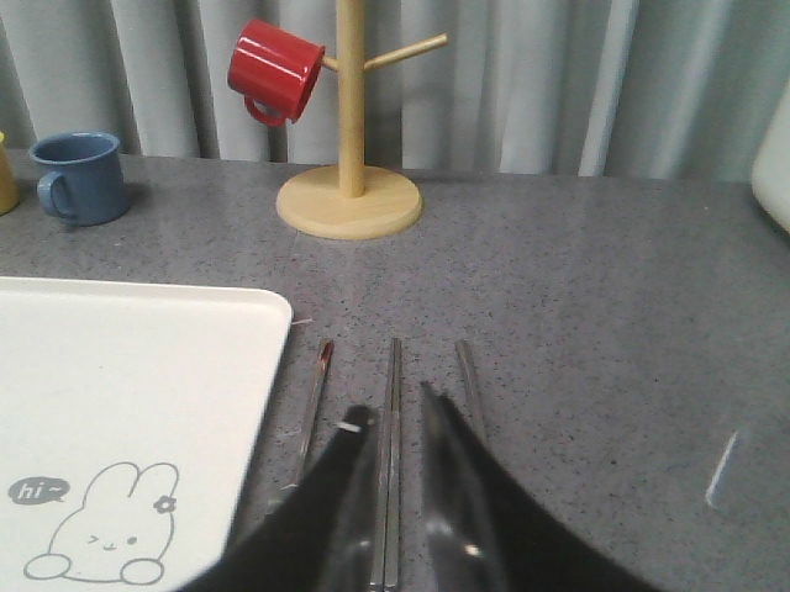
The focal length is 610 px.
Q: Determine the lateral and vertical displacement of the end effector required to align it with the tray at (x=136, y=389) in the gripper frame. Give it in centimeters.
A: The gripper should go 17.1 cm to the left and 13.4 cm down.
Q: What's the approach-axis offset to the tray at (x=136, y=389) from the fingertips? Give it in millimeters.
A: 249 mm ahead.
